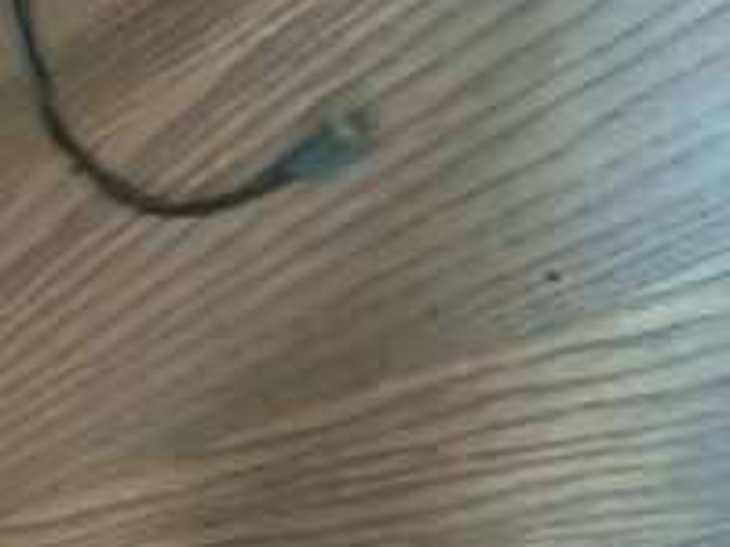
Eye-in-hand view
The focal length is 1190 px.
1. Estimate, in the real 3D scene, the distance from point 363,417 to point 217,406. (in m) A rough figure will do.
0.06 meters
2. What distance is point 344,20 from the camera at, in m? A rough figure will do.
0.37 meters
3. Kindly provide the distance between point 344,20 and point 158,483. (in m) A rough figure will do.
0.19 meters
